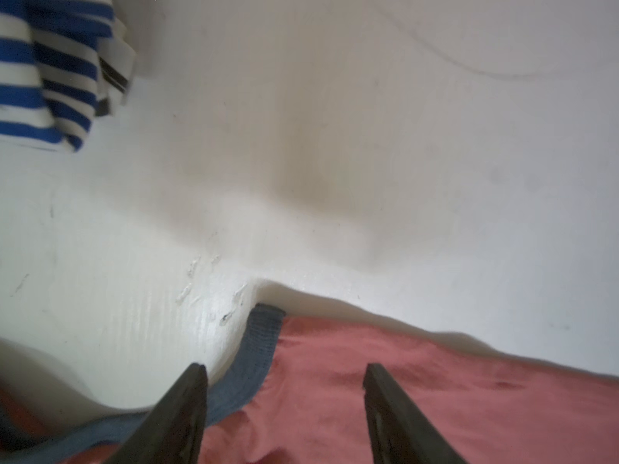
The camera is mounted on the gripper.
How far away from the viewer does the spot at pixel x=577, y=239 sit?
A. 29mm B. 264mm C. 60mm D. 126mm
D. 126mm
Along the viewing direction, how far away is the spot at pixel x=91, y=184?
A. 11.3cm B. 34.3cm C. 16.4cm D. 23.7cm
A. 11.3cm
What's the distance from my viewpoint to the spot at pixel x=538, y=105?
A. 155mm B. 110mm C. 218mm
B. 110mm
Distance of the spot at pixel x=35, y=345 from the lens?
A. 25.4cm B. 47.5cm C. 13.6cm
C. 13.6cm
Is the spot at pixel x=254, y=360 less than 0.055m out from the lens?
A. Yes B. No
B. No
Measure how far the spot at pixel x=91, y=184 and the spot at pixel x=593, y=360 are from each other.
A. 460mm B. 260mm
B. 260mm
